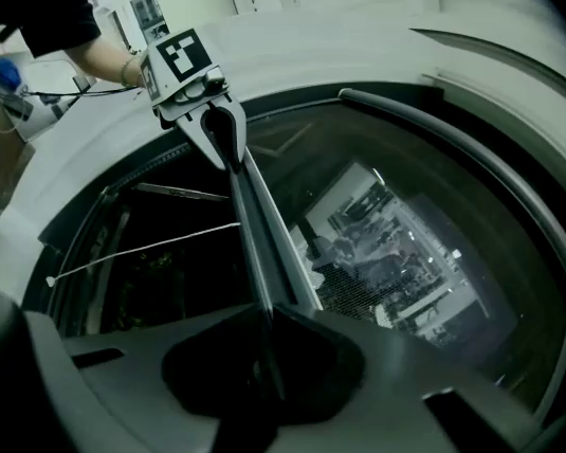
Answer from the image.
Question: what depth is point (334, 147) at
Give it in inches. Number only.
Answer: 9.3

Question: Range to point (376, 101) in inches? Number only.
Answer: 11.8

Question: For point (241, 147) and point (194, 131), whose distance to the camera is larger?
Answer: point (241, 147)

